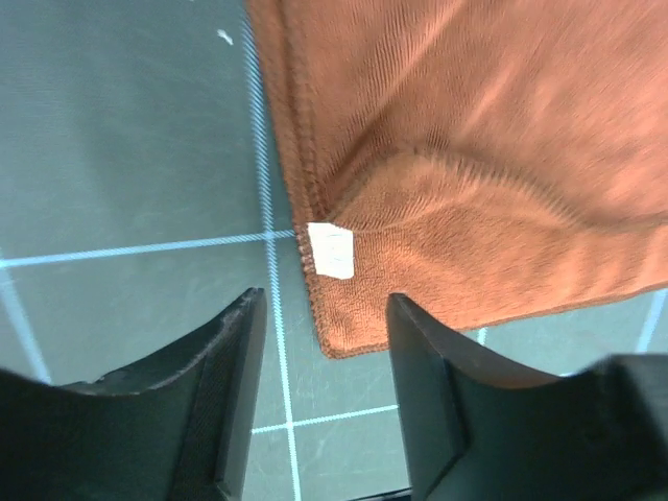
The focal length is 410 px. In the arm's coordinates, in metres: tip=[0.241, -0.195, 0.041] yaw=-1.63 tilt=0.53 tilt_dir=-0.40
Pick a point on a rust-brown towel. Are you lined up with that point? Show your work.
Rust-brown towel: pixel (483, 138)
Spot straight below the gripper: (312, 269)
Offset right in the image ~ 0.069 m
Offset up in the image ~ 0.055 m
Image right, in the arm's axes = (cos(yaw), sin(yaw)) = (cos(-1.63), sin(-1.63)) = (-0.059, -0.998)
Image up, in the arm's axes = (-sin(yaw), cos(yaw)) = (0.998, -0.059)
Move = offset right * image right + offset up * image up = 0.069 * (-0.059, -0.998) + 0.055 * (0.998, -0.059) = (0.051, -0.072) m
Target = tip + move = (0.241, -0.195) + (0.051, -0.072) = (0.292, -0.267) m
Length of the move = sqrt(0.051**2 + (-0.072)**2) = 0.088 m
Lined up (within 0.02 m)? 0.088 >= 0.02, so no
